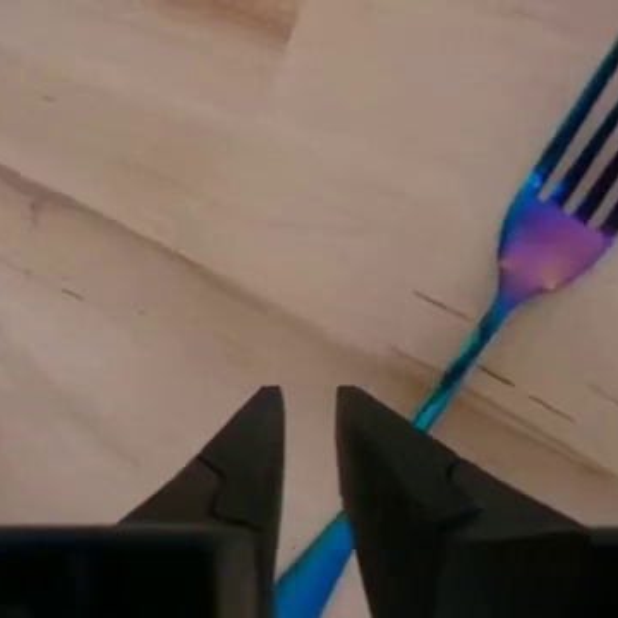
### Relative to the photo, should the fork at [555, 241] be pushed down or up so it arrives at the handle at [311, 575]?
down

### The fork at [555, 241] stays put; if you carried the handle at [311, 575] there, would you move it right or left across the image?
right

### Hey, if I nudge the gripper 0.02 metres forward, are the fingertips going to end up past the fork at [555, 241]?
No

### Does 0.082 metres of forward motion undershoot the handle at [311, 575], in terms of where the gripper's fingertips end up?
No

